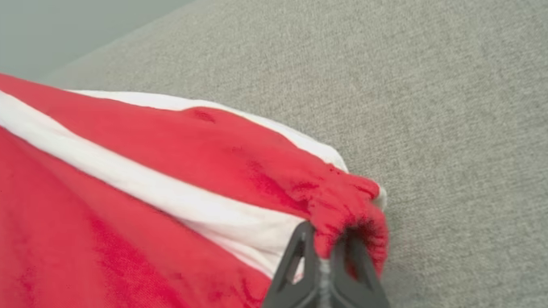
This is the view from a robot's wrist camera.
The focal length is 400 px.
**What's the depth of the spot at pixel (77, 48) in this frame?**
0.804 m

**Judging by depth only, is the spot at pixel (185, 301) nearer to the viewer than the spot at pixel (299, 119)? (yes/no)**
yes

**Can you see whether the spot at pixel (462, 12) or the spot at pixel (155, 14) is farther from the camera?**
the spot at pixel (155, 14)

**How far away from the viewer does the spot at pixel (391, 118) sit?**
0.163 m

**the camera and the spot at pixel (122, 194) more than 0.1 m apart? (yes/no)**
yes

**Estimate how far the spot at pixel (77, 48) lies from the spot at pixel (185, 301) in the physical scene.**
0.788 m

**Checking: how far is the spot at pixel (462, 12) from the spot at pixel (391, 118)?**
0.069 m

**What is the direct line distance between the spot at pixel (155, 14) and the spot at pixel (122, 194)?**
0.649 m

